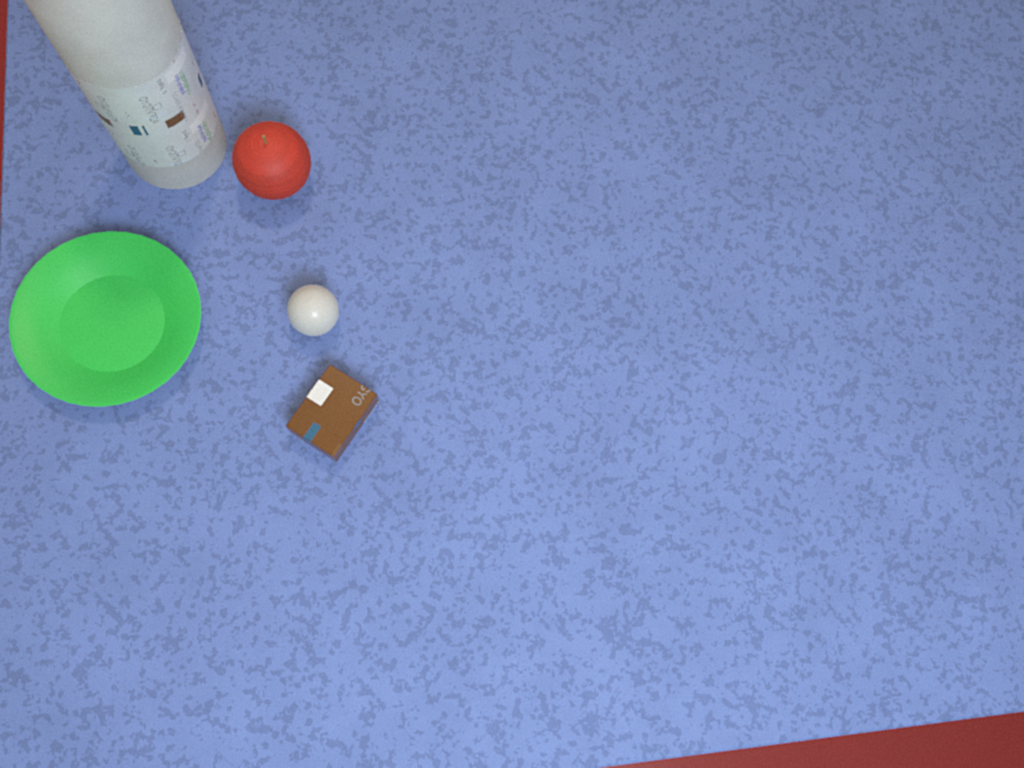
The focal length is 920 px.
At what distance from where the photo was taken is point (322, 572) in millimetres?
737

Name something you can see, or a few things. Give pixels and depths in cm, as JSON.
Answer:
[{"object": "plate", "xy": [105, 319], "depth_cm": 77.3}, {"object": "ball", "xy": [313, 310], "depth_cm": 75.1}]

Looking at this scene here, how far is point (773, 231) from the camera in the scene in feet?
2.79

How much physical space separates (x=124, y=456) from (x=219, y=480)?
0.08 metres

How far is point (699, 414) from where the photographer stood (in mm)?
798

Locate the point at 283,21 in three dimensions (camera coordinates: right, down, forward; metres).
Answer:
(-0.215, -0.341, 0.867)

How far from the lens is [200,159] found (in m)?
0.79

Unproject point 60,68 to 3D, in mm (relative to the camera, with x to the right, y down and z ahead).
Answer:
(-409, -286, 835)

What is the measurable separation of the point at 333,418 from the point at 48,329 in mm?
251

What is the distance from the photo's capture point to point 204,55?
85.0cm

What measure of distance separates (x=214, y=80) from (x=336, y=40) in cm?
11.9

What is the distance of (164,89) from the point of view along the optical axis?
686 mm

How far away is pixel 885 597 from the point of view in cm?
76.9

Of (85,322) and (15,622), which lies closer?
(15,622)

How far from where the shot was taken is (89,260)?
778 mm

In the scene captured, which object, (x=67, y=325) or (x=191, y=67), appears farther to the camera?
(x=67, y=325)

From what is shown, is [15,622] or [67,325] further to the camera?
[67,325]

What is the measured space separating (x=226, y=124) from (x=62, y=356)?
25.1 centimetres
